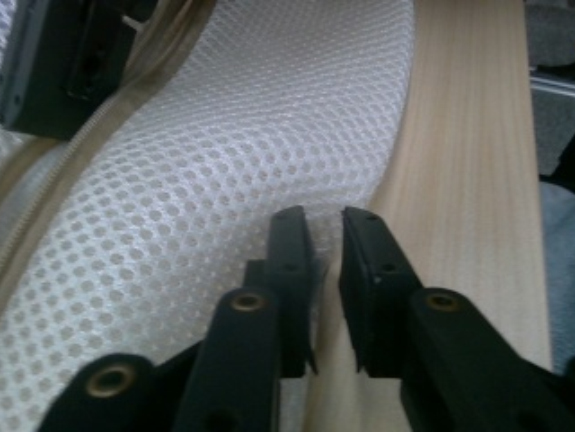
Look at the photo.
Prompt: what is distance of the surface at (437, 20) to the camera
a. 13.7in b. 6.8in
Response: b. 6.8in

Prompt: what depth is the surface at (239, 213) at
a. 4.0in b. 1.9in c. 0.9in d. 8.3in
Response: a. 4.0in

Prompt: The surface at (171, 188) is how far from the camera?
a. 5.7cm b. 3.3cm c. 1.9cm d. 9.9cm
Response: d. 9.9cm

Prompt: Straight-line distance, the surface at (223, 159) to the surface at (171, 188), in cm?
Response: 1.6cm

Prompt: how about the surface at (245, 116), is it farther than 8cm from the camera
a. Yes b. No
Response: a. Yes

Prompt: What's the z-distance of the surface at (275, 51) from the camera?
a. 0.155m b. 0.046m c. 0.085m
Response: a. 0.155m

